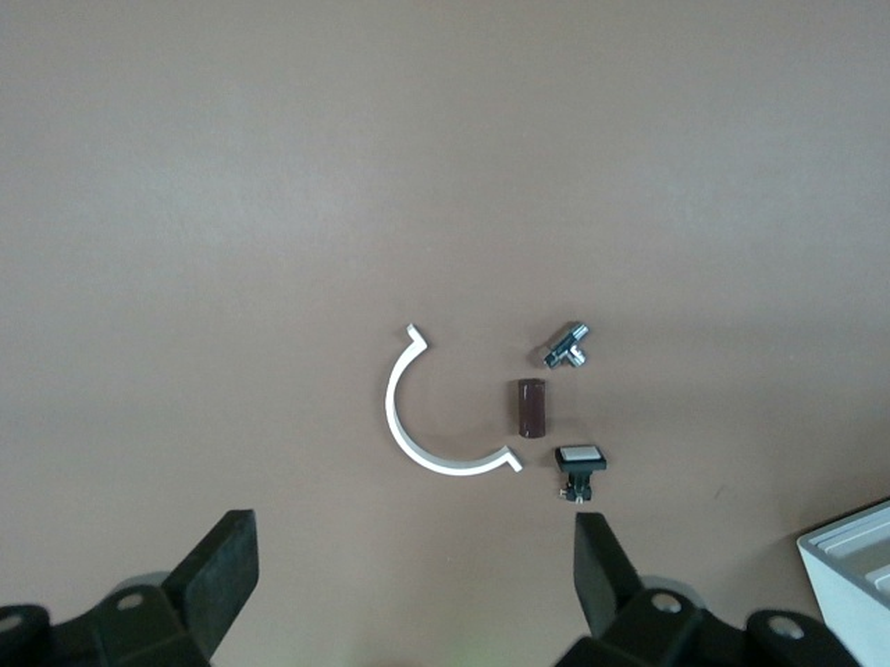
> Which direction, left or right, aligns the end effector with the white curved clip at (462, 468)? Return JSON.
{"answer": "right"}
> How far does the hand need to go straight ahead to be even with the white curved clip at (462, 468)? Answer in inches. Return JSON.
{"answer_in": 16.6}
